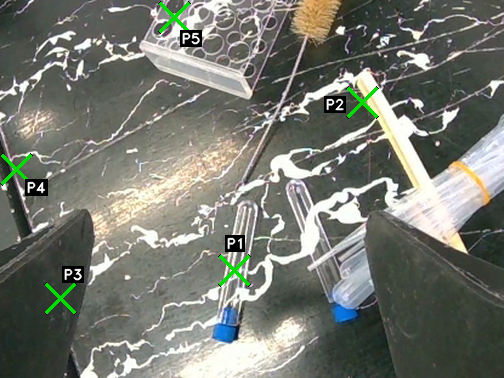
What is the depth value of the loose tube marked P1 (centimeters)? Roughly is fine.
30

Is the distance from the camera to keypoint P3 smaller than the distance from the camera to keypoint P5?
Yep.

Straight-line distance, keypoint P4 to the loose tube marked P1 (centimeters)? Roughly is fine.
18

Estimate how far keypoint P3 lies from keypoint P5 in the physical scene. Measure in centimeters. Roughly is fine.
27

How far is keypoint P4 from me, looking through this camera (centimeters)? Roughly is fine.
35

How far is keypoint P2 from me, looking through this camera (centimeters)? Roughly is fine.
31

